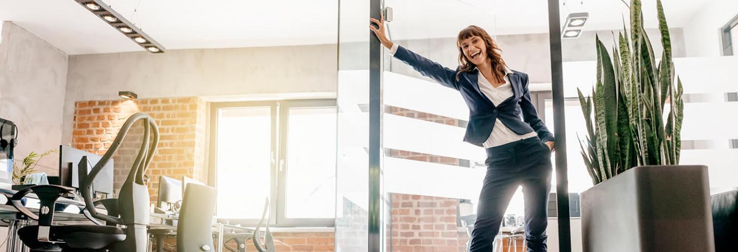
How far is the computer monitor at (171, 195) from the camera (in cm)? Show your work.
Edge pixels: (170, 177), (170, 210)
Actual span ≈ 28.7 cm
Span in pixels = 210 - 177 = 33 px
Focal length ≈ 600 px
Distance from the camera = focal length * actual span / span in pixels = 600 * 28.7 / 33 = 521.8 cm
